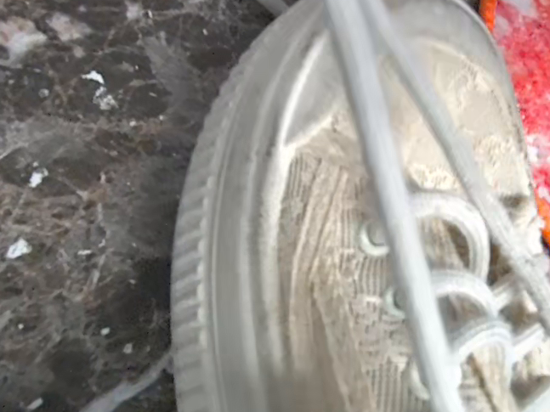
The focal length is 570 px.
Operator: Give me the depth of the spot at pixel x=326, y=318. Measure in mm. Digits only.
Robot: 99
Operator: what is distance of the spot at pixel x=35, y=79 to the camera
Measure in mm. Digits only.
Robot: 190
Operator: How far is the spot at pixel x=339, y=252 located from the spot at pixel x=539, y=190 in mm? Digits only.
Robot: 136
